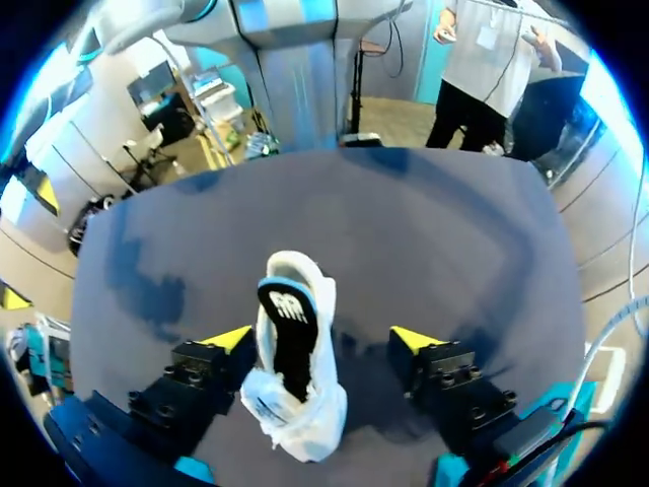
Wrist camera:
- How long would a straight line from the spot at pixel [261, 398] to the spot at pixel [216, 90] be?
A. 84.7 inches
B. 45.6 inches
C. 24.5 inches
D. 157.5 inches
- A. 84.7 inches
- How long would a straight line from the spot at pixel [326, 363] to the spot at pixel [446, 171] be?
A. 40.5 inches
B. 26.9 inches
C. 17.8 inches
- C. 17.8 inches
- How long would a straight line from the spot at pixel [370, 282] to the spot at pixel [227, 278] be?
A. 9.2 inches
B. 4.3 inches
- A. 9.2 inches
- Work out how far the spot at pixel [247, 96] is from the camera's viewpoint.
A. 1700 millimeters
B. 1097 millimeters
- A. 1700 millimeters
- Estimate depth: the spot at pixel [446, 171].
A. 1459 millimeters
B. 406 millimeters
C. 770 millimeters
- B. 406 millimeters
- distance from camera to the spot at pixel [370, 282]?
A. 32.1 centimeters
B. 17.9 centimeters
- A. 32.1 centimeters
